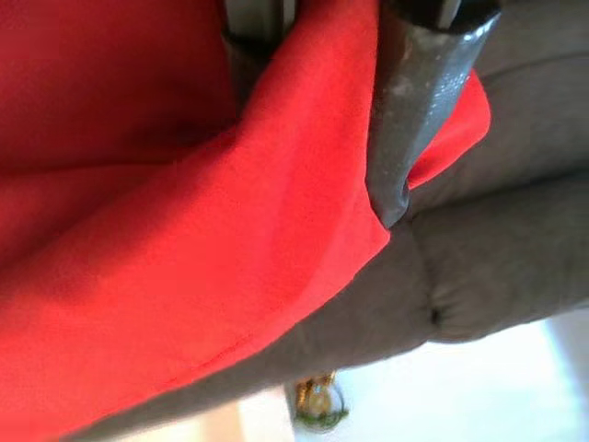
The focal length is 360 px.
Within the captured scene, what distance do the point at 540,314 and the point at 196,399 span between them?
0.55 metres

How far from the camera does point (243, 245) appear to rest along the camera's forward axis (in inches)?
2.39

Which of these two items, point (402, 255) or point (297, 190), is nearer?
point (297, 190)

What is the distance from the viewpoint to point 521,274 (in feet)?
1.79

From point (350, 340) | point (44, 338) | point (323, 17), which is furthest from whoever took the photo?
point (350, 340)

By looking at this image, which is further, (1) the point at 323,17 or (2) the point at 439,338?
(2) the point at 439,338

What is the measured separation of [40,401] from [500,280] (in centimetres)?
59.4

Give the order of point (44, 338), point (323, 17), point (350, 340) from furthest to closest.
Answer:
point (350, 340), point (44, 338), point (323, 17)

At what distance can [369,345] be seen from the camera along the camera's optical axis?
0.54 meters

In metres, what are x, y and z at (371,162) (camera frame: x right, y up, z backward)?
(0.013, 0.011, -0.064)

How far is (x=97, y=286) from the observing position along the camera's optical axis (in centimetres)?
6.5

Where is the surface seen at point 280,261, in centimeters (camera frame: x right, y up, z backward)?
(-0.3, -0.6, -6.4)

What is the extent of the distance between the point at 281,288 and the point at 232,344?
2.0 centimetres

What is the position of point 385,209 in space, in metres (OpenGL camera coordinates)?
(0.019, 0.003, -0.079)

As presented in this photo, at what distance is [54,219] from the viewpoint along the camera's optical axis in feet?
0.26

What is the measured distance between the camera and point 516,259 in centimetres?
54.6

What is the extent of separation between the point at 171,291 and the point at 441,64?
0.189 feet

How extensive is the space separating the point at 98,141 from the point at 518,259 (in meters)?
0.61

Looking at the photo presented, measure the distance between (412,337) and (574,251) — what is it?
0.28 meters

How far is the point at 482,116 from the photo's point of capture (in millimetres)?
90

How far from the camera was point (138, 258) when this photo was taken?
2.40 inches

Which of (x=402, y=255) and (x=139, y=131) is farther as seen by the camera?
(x=402, y=255)

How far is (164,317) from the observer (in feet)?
0.23
